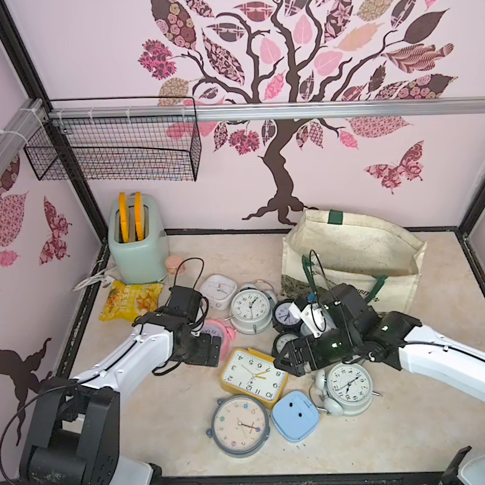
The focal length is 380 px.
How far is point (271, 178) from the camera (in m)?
1.138
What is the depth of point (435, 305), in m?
1.052
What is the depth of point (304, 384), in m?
0.908
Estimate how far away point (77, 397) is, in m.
0.473
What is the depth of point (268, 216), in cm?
123.6
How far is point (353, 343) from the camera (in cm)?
63.0
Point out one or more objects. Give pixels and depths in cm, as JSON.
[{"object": "canvas tote bag green handles", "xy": [326, 250], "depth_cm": 104.0}, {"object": "blue clock face down", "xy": [295, 416], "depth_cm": 82.9}, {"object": "mint green toaster", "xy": [145, 262], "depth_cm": 101.9}, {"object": "large white twin bell clock", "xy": [346, 387], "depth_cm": 86.3}, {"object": "grey round pastel clock", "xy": [240, 426], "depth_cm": 81.8}, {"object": "white toaster power cable", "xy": [94, 277], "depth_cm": 107.7}]
